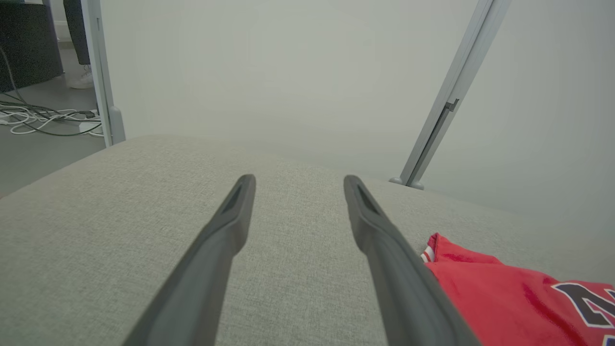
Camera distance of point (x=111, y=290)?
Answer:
7.1 inches
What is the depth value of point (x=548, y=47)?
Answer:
20.9 inches
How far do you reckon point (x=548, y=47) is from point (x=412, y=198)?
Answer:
21.4 inches
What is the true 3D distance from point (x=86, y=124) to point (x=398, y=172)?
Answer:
58.0 inches
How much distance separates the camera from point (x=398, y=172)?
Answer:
29.3 inches
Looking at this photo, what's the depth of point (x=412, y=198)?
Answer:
15.9 inches
